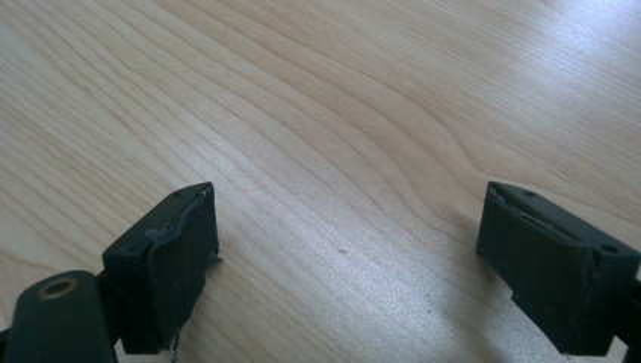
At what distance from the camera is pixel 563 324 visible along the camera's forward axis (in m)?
0.062

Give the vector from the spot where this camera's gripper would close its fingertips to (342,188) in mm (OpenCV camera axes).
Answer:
(-1, -4, 0)

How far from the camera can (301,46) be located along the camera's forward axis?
146 mm

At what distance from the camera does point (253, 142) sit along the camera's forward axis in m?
0.121

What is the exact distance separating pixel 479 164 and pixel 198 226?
0.315 ft

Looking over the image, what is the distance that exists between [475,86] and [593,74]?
0.052 metres

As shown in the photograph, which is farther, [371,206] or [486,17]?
[486,17]

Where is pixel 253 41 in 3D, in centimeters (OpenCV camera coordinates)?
(-3.0, -6.3, 14.7)

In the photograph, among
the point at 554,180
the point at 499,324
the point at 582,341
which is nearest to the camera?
the point at 582,341

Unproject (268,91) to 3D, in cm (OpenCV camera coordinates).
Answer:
(-2.1, -3.6, 13.3)

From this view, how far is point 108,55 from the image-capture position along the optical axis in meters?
0.143

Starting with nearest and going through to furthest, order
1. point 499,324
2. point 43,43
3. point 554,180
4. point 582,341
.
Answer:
point 582,341 < point 499,324 < point 554,180 < point 43,43

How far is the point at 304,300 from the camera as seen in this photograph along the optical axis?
0.314 feet

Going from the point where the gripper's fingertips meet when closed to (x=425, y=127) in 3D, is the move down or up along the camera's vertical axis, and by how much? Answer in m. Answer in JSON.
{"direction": "up", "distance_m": 0.027}

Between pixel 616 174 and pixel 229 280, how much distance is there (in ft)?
0.450

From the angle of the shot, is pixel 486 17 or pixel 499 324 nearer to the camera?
pixel 499 324

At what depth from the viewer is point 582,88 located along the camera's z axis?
134 mm

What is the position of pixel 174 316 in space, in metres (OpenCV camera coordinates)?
(-0.030, 0.028, 0.068)

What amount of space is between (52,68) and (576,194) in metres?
0.211

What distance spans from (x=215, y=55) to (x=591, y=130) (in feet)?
0.508

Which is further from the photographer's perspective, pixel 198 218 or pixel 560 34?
pixel 560 34

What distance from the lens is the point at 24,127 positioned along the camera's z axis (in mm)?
124

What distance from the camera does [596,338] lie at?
60 millimetres

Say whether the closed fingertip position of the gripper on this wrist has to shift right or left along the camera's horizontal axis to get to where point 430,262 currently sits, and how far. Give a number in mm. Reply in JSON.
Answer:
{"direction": "right", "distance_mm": 25}

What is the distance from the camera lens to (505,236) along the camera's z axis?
7.7cm

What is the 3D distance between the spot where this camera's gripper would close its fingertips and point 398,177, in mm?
20

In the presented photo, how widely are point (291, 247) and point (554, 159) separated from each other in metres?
0.099
